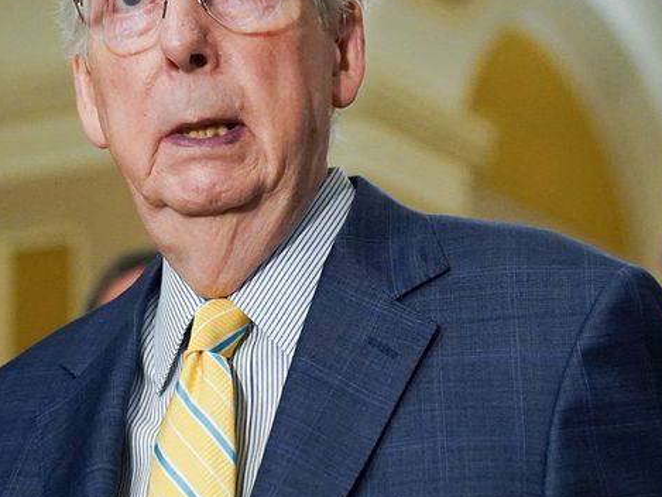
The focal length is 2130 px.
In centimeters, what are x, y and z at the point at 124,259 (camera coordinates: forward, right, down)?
(453, -44, 2)

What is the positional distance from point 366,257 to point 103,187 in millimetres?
5950

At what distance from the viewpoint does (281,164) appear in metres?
2.06

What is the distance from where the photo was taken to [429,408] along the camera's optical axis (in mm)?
1915

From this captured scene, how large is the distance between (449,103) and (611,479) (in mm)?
7017

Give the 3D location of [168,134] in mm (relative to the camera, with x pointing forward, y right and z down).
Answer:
(2064, -157, -110)

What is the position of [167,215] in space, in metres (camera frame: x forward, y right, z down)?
(2.06, -0.16, -0.03)

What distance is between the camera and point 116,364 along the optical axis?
84.3 inches

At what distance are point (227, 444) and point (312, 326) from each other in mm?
134

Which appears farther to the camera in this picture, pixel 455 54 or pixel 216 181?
pixel 455 54

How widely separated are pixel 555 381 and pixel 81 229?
6.16 metres

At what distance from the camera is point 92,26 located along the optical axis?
7.04 feet

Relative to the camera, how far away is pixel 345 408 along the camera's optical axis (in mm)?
1914

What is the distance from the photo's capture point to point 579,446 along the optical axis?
1.85m

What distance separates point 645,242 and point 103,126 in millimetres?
9758

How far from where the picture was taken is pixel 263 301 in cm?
206

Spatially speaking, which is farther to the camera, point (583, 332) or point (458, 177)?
point (458, 177)

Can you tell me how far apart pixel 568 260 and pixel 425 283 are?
140 mm

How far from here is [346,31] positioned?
224 cm

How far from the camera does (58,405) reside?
217cm

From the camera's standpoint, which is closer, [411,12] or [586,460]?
[586,460]
